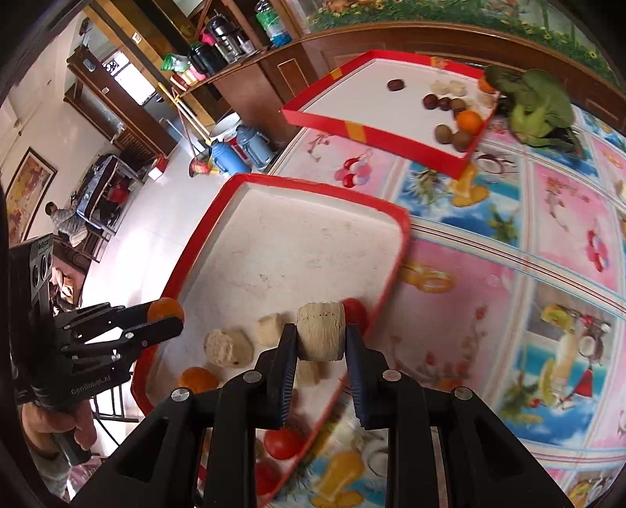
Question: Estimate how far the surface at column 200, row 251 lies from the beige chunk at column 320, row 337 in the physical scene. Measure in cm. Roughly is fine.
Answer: 20

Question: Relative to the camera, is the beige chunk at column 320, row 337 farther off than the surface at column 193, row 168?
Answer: nope

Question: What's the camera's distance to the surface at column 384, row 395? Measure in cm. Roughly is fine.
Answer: 7

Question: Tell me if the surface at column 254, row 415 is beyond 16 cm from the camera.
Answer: nope

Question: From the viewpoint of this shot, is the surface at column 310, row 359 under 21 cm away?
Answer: yep

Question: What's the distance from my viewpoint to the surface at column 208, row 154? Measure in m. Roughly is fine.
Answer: 1.85

